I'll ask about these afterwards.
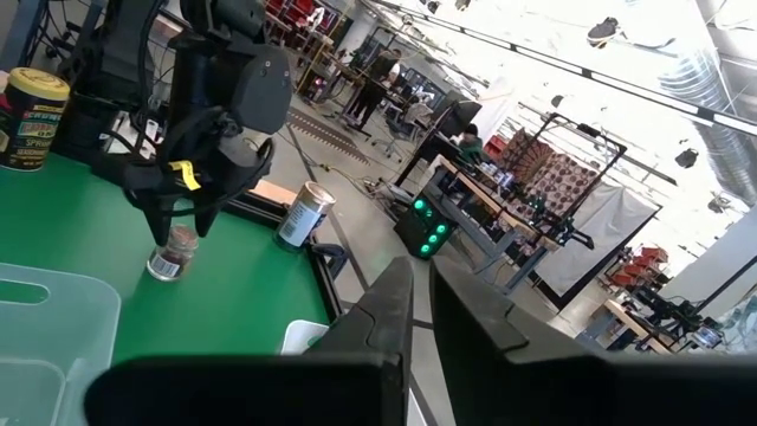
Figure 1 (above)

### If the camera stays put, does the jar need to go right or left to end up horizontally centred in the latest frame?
Right

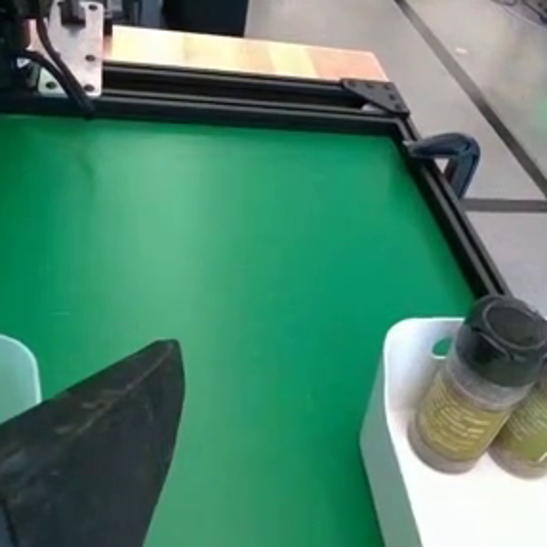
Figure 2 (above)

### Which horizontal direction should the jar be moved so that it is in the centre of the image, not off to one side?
Left

